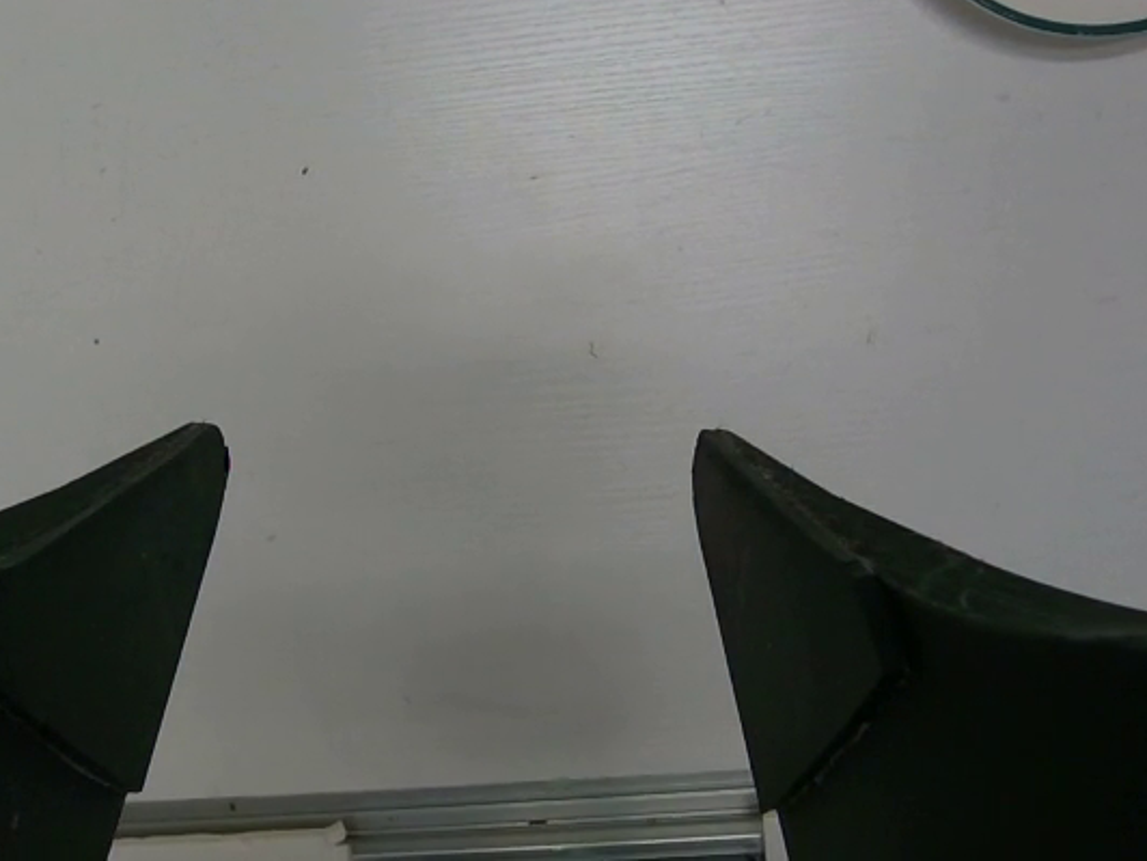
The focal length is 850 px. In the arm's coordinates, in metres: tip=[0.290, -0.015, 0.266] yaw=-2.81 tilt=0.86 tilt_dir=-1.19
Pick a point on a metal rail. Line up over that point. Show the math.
Metal rail: pixel (460, 814)
Spot straight below the gripper: (512, 373)
Gap right in the picture ≈ -0.027 m
Gap up in the picture ≈ -0.223 m
Picture right, in the arm's axes = (cos(yaw), sin(yaw)) = (cos(-2.81), sin(-2.81)) = (-0.946, -0.326)
Picture up, in the arm's axes = (-sin(yaw), cos(yaw)) = (0.326, -0.946)
Move = gap right × picture right + gap up × picture up = -0.027 × (-0.946, -0.326) + (-0.223) × (0.326, -0.946) = (-0.047, 0.220) m
Goal = tip + move = (0.290, -0.015) + (-0.047, 0.220) = (0.243, 0.205) m
Length of the move = √((-0.047)² + 0.220²) = 0.225 m
Lined up to begin with (within 0.02 m)? 0.225 ≥ 0.02, so no
